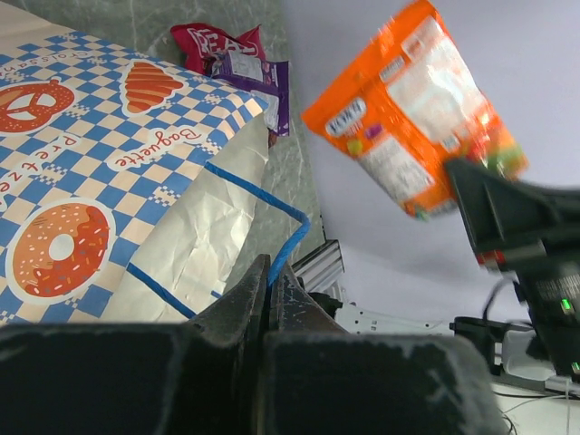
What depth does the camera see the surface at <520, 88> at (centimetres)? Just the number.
62.4

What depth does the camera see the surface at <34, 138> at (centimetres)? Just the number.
20.2

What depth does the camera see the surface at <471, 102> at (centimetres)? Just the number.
27.7

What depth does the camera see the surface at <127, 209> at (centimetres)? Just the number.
17.9

